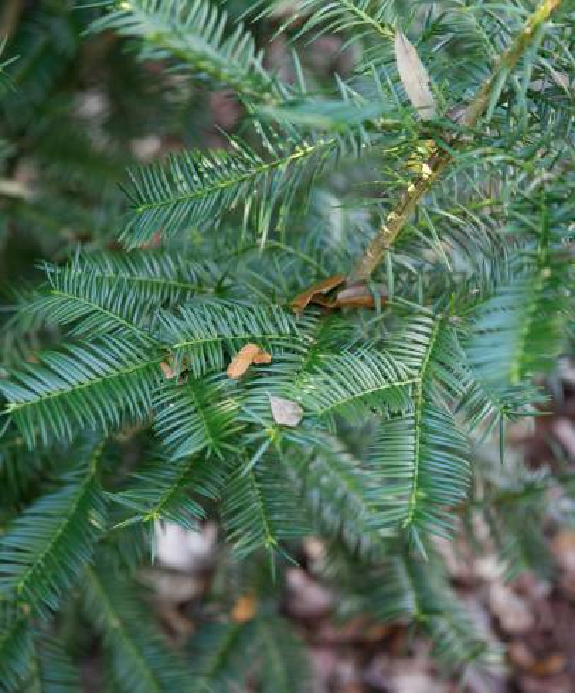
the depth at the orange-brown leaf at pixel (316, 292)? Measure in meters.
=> approx. 0.851 metres
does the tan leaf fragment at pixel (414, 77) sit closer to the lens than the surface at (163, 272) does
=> yes
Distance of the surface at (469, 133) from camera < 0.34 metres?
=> no
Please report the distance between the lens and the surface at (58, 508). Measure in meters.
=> approx. 0.888 metres
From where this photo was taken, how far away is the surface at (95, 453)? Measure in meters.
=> approx. 0.923 metres
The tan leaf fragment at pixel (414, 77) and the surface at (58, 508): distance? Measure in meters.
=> approx. 0.410 metres
